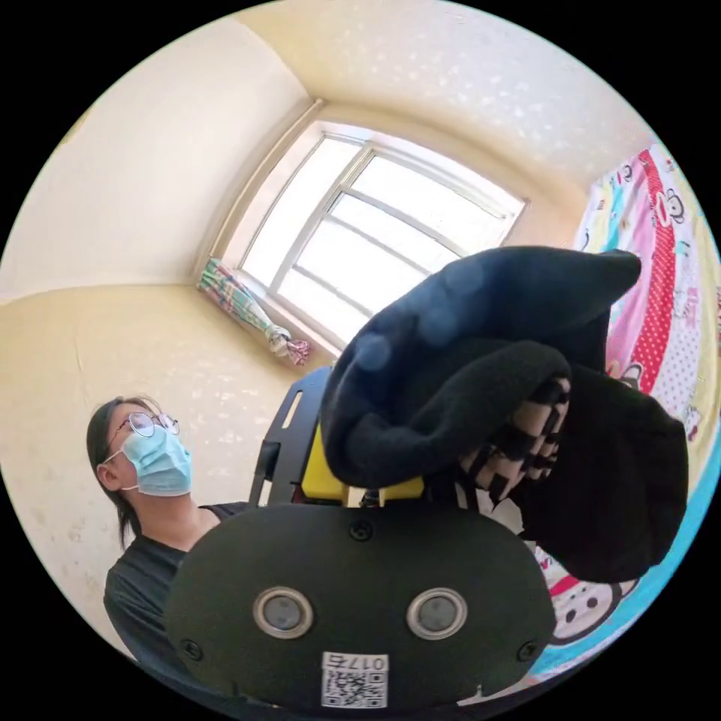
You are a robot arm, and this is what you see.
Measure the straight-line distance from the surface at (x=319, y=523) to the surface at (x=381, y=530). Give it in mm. Roughly 16 mm in a straight line.
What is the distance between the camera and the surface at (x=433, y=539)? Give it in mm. 40 mm or so.
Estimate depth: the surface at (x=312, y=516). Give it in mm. That's 46 mm.
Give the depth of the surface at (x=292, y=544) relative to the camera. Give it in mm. It's 40 mm away.
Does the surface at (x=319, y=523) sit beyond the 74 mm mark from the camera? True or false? False.
